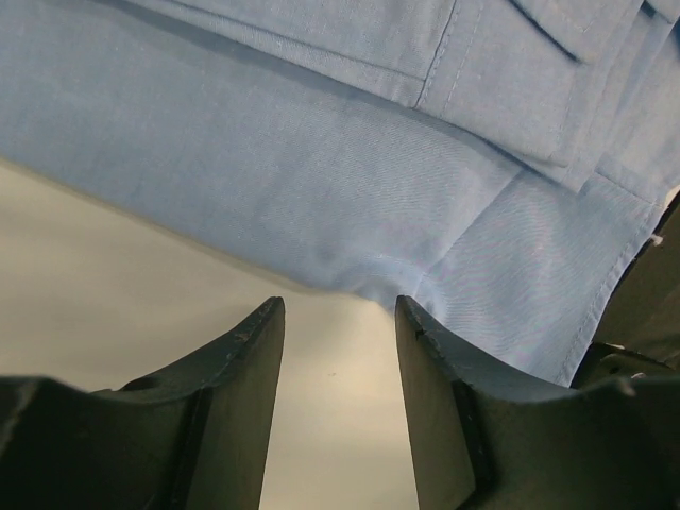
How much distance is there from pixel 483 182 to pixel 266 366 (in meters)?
0.110

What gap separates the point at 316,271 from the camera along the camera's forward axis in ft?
0.530

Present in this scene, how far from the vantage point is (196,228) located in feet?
0.459

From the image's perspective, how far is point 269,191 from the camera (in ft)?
0.468

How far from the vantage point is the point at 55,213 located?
0.127 metres

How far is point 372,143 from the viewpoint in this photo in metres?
0.146

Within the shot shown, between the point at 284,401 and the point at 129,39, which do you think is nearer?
the point at 129,39

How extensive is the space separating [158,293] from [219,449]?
3.52 inches

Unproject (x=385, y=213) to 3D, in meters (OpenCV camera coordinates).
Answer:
(0.017, -0.014, 0.159)

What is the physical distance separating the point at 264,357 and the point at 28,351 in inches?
3.74

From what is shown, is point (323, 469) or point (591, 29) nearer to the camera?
point (591, 29)

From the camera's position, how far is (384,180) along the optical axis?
15.3cm

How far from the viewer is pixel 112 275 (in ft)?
0.459

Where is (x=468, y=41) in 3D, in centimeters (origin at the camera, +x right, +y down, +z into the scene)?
(3.8, -6.2, 12.3)

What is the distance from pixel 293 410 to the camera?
0.191 meters

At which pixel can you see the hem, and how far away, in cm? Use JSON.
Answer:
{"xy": [600, 306], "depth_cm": 21.4}

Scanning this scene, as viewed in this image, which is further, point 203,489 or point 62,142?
point 62,142
